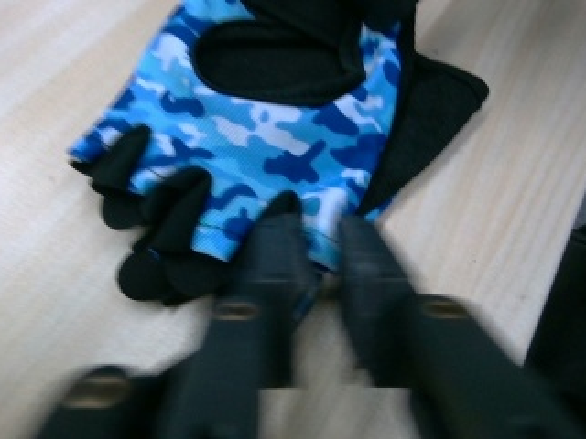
does the spot at pixel <70, 50> sit further than 6.8 centimeters away from the lens
Write 1 for yes and 0 for no.
1
Tell me how far into the scene the spot at pixel <235, 145> sits, measured from the camera.
about 9.7 centimeters
is the spot at pixel <233, 421> behind the spot at pixel <489, 255> depth-wise
Write 1 for yes and 0 for no.
0
What's the distance to the spot at pixel <233, 32> from the camera position?
about 11.7 centimeters
